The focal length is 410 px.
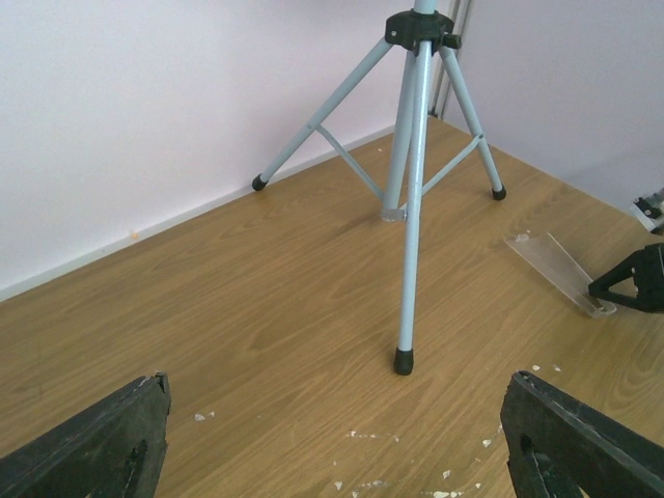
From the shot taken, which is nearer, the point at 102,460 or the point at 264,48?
the point at 102,460

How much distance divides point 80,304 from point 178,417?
0.626 feet

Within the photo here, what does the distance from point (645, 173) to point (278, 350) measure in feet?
1.974

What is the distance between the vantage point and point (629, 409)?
391 millimetres

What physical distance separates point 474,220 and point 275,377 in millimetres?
360

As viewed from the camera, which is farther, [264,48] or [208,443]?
[264,48]

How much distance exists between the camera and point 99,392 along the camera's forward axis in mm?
384

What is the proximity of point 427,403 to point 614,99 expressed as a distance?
1.765 ft

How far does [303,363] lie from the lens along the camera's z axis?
414 millimetres

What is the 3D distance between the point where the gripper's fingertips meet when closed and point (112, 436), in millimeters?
46

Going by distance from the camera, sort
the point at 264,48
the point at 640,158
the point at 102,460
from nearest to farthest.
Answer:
the point at 102,460 → the point at 264,48 → the point at 640,158

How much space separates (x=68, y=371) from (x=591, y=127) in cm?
77.9

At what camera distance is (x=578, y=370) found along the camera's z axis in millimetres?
419

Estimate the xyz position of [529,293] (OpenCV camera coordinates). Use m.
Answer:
(0.241, 0.048, 0.490)

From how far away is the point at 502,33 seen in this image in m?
0.681

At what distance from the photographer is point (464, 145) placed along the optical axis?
28.82 inches

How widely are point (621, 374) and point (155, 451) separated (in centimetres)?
48.2

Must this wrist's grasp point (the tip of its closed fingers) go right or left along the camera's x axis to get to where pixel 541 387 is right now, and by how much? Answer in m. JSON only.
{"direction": "right", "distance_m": 0.042}

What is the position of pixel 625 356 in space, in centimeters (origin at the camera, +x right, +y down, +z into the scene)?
(31.7, 11.1, 43.3)

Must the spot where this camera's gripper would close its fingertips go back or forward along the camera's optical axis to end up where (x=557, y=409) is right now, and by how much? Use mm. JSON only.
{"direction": "back", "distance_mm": 23}

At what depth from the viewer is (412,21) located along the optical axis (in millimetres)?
359

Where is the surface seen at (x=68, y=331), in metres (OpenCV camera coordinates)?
(-0.278, 0.083, 0.429)

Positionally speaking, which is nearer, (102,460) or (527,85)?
(102,460)

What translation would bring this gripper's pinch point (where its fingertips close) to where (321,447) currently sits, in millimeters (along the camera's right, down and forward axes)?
(-9, 137, 261)

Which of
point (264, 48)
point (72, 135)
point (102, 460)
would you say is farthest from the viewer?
point (264, 48)

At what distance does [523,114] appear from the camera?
2.342 feet

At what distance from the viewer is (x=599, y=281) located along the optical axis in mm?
472
